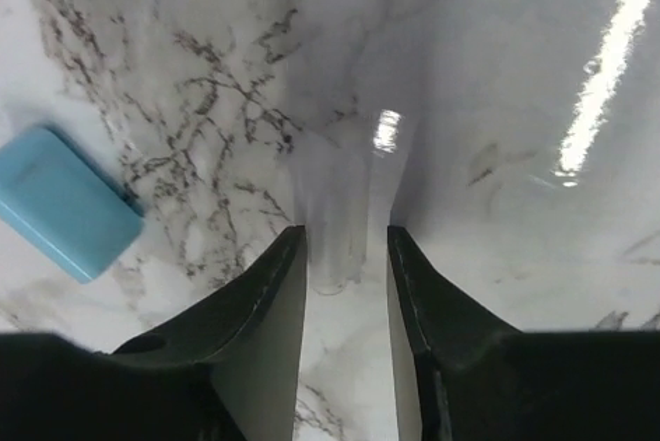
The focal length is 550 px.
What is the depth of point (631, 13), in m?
0.101
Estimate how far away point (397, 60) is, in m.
0.116
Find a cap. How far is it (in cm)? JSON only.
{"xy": [59, 202], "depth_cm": 14.2}
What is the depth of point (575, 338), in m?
0.035
